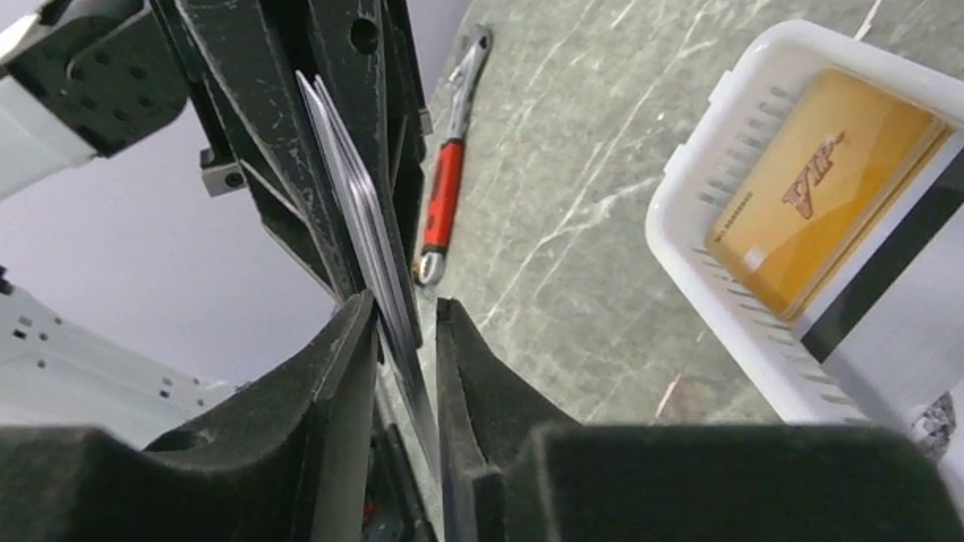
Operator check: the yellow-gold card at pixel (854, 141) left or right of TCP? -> Right.
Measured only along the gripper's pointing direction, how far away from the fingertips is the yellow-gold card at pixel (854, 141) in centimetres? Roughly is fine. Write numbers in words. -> Ten centimetres.
